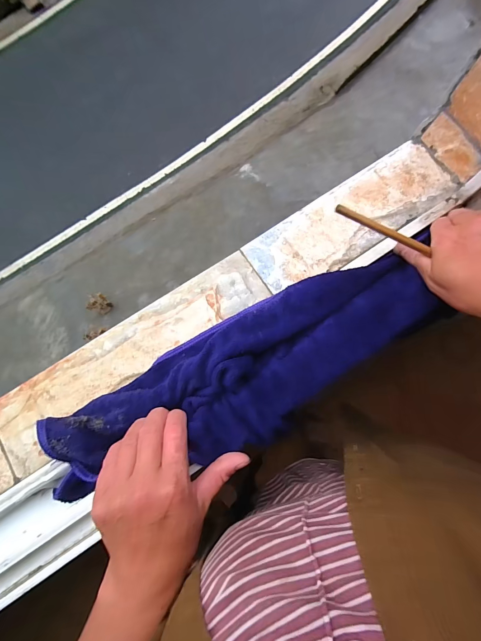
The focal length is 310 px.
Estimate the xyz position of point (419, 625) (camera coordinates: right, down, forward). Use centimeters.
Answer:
(8.1, 13.8, 14.0)

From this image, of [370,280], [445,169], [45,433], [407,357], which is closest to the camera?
[45,433]

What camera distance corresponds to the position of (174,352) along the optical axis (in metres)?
0.30

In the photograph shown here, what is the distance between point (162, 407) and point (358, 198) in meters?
0.30

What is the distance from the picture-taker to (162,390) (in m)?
0.27

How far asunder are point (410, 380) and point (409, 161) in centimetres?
112.5

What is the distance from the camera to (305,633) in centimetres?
15.5

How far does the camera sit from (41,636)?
404 mm

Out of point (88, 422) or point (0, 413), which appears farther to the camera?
point (0, 413)

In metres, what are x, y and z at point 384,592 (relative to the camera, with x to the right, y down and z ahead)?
(0.073, 0.138, 0.157)

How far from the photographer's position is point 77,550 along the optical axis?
255 mm

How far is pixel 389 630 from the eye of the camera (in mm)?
146

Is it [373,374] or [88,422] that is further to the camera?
[373,374]

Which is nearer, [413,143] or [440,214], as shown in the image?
[440,214]

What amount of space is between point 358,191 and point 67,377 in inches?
14.26

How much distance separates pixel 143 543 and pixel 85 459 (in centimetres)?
7.8

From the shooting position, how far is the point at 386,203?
1.098ft

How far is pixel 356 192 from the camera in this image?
0.34m

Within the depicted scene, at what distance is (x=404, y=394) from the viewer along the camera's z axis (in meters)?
1.27

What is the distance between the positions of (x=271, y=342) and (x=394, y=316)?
0.381ft

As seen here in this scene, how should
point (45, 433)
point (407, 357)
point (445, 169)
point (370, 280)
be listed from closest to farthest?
point (45, 433) < point (370, 280) < point (445, 169) < point (407, 357)

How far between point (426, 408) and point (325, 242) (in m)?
1.21

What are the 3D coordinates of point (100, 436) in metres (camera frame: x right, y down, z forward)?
(-0.117, 0.097, 0.257)
